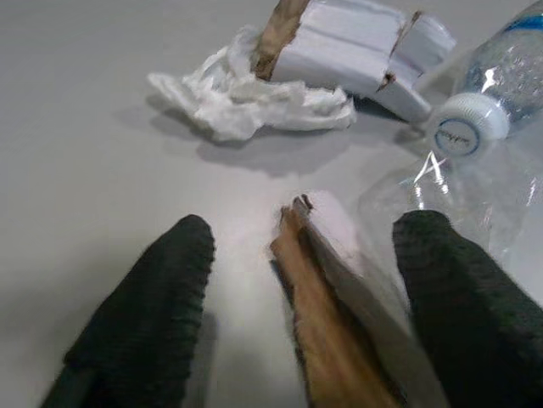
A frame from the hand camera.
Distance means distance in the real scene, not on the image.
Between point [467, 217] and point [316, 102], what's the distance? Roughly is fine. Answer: approx. 8cm
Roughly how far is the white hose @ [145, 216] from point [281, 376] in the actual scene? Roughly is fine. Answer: The camera can't see the white hose from here.
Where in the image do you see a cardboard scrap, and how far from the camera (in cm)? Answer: [327, 314], 11cm
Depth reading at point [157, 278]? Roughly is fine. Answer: approx. 7cm
